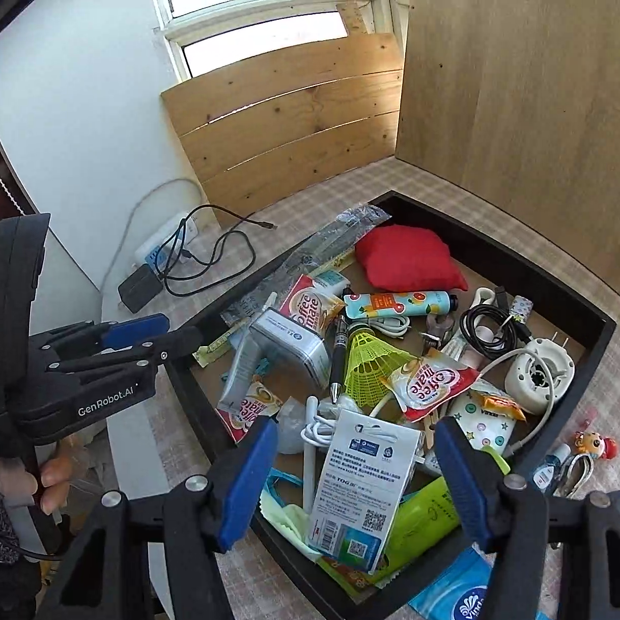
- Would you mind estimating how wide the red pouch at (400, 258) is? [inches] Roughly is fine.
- Something like 4 in.
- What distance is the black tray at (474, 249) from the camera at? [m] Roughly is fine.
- It's roughly 0.32 m from the lens.
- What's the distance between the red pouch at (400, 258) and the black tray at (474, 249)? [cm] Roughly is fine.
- Somewhere around 9 cm.
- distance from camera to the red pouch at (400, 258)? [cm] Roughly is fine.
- That's 31 cm.
